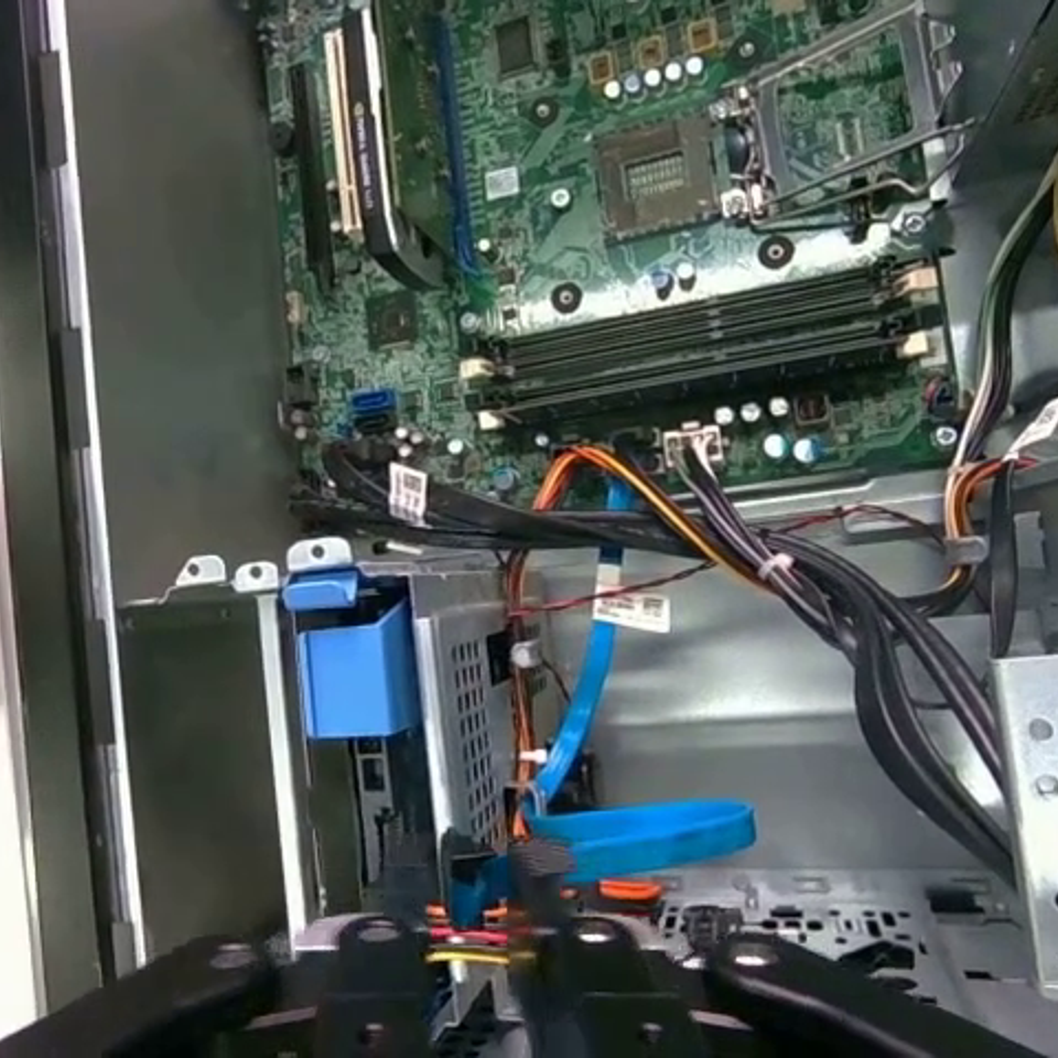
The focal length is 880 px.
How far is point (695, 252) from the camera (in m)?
0.318
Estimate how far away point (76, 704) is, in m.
0.218
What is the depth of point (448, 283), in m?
0.350
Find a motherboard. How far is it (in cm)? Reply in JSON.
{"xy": [646, 225], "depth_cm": 32.2}
